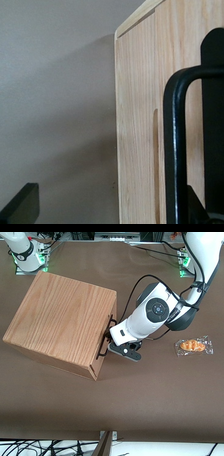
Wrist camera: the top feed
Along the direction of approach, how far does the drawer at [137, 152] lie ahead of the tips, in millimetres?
118 millimetres
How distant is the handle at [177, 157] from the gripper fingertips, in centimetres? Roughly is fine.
7 centimetres
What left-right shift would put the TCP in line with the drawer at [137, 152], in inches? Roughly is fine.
1 inch right
